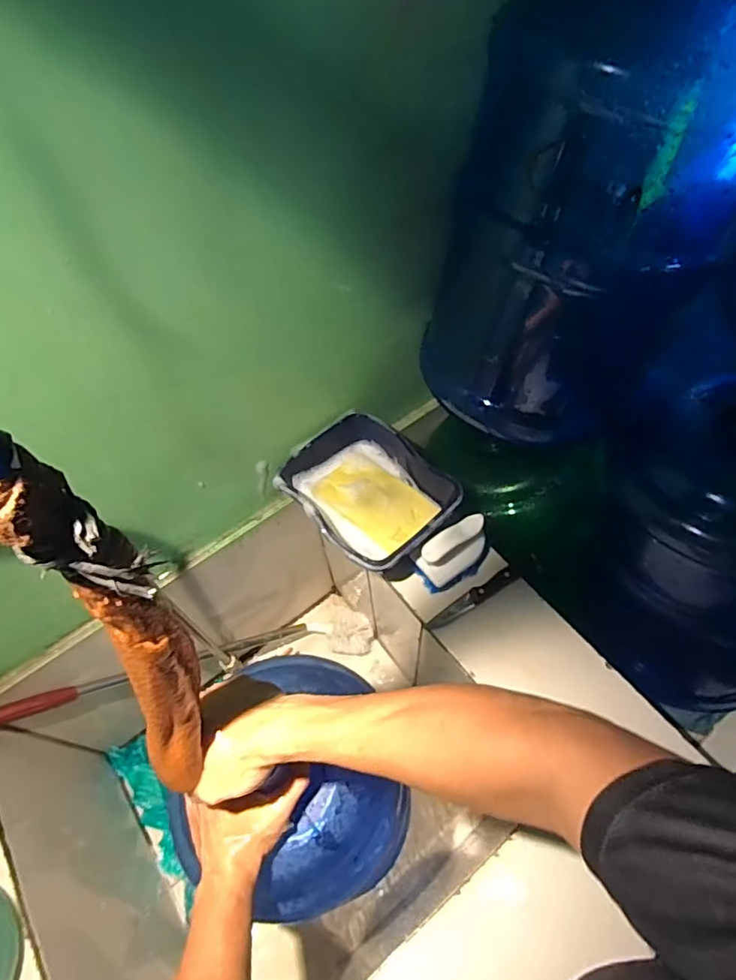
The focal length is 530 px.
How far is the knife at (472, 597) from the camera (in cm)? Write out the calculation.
Opposite edges: (428, 629), (514, 571)
True size parallel to the image plane ≈ 12.7 cm
Size in pixels = √((514 - 428)² + (629 - 571)²) = 104 px
Distance from the camera = focal length × true size / size in pixels = 530 × 12.7 / 104 = 64.7 cm
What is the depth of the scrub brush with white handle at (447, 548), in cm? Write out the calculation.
Opposite edges: (414, 572), (485, 528)
True size parallel to the image plane ≈ 10.1 cm
Size in pixels = √((485 - 414)² + (572 - 528)²) = 84 px
Distance from the camera = focal length × true size / size in pixels = 530 × 10.1 / 84 = 63.7 cm
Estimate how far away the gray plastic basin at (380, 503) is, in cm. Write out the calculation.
Opposite edges: (287, 459), (413, 568)
True size parallel to the image plane ≈ 21.4 cm
Size in pixels = √((413 - 287)² + (568 - 459)²) = 167 px
Distance from the camera = focal length × true size / size in pixels = 530 × 21.4 / 167 = 67.9 cm
